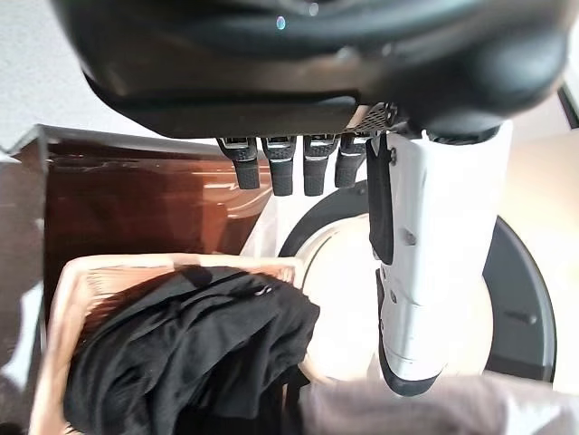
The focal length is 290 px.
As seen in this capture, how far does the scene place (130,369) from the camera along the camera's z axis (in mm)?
182

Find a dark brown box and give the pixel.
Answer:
(136, 207)

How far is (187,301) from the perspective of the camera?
217mm

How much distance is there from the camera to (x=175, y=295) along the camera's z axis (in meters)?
0.218

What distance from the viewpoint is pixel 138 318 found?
197 millimetres

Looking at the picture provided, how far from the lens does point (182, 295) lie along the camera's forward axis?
22.1cm
